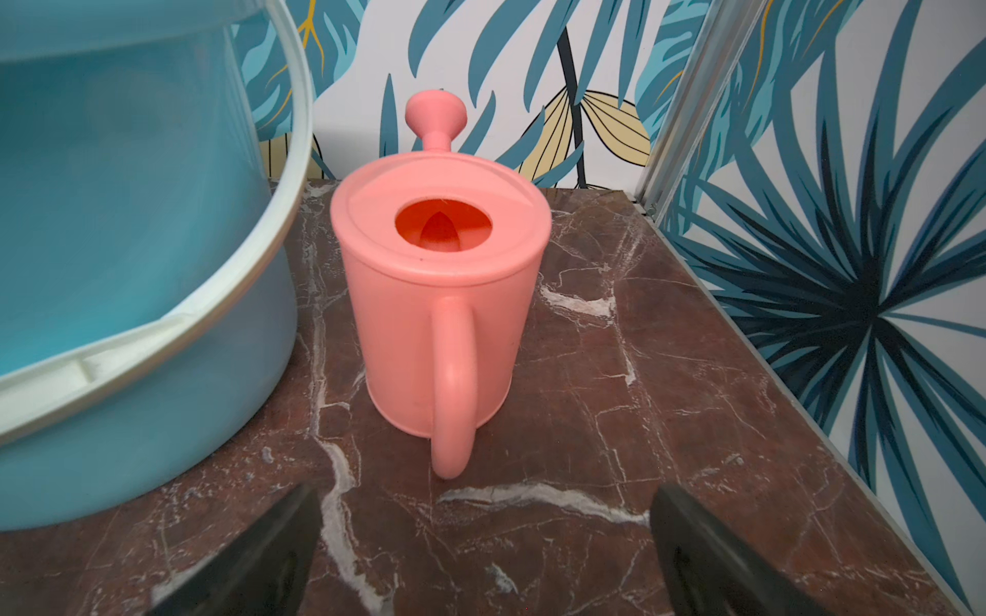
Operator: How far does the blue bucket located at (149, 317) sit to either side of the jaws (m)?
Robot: Left 0.111 m.
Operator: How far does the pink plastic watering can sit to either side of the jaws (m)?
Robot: Left 0.022 m.
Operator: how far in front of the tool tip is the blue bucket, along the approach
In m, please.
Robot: 0.036 m.
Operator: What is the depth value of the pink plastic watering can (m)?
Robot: 0.162 m.
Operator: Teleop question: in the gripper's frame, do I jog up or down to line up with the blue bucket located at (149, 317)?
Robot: Up.
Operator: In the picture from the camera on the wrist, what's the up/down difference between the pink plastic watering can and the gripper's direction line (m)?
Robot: Up 0.048 m.
